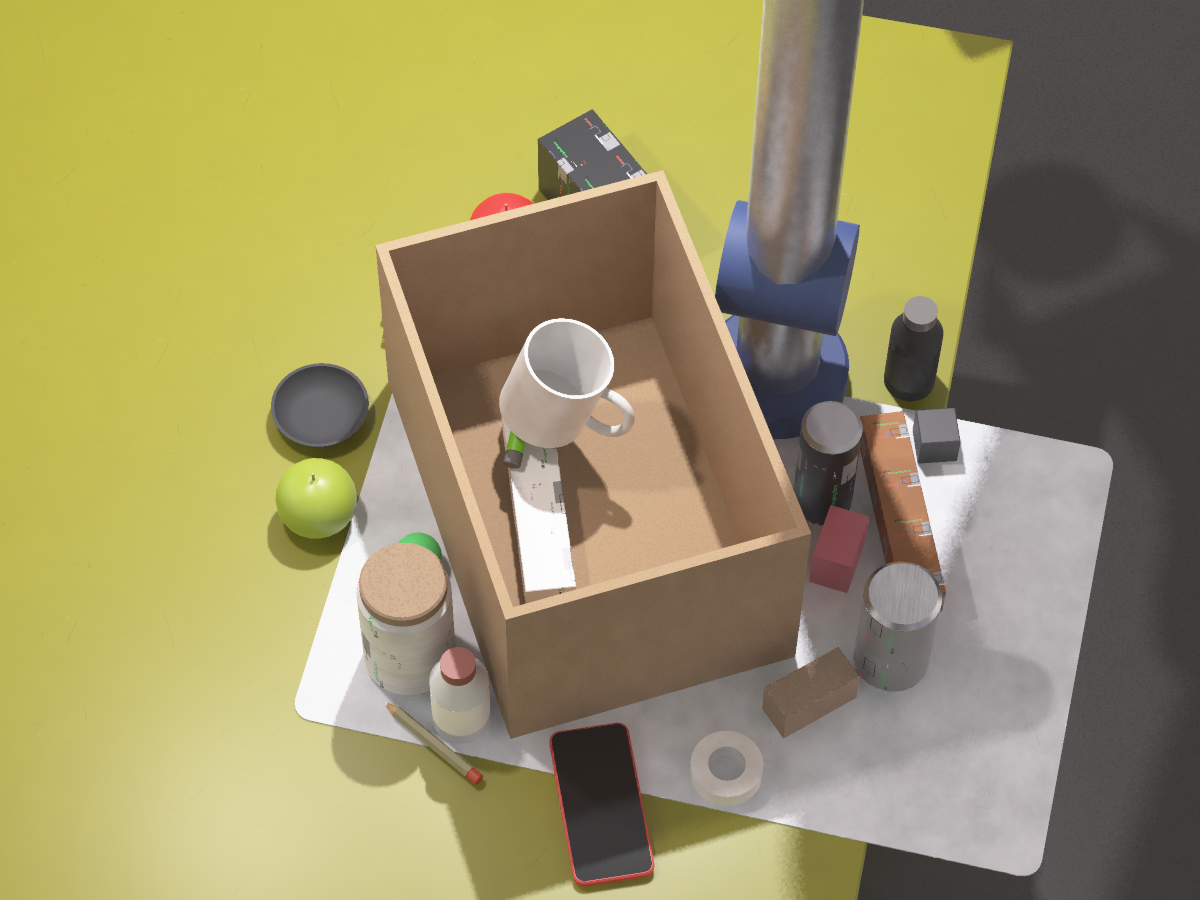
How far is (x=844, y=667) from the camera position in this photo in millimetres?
2775

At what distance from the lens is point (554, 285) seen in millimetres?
2905

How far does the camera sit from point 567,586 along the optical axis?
2.816 meters

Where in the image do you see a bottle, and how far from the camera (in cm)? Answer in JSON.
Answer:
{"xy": [460, 696], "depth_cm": 271.6}

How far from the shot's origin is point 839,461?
2.794 meters

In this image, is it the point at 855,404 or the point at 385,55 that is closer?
the point at 855,404

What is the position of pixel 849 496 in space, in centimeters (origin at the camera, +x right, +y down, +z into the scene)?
(22.0, 4.1, 286.5)

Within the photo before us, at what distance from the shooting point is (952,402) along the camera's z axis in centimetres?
374.7

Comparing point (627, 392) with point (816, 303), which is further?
point (627, 392)

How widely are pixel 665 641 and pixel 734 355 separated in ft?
0.810

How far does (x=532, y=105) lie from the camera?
123.27 inches

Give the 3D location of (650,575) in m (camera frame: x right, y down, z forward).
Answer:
(0.041, 0.101, 2.617)

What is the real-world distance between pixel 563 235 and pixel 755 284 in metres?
0.185

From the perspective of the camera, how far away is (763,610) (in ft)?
8.955

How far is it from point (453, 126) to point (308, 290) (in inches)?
9.06

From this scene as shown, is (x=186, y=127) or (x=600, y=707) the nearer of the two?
(x=600, y=707)

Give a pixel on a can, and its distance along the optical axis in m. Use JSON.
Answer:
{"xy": [827, 459], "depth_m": 2.790}

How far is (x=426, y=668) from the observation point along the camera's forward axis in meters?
2.764

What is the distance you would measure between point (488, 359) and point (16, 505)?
446 mm
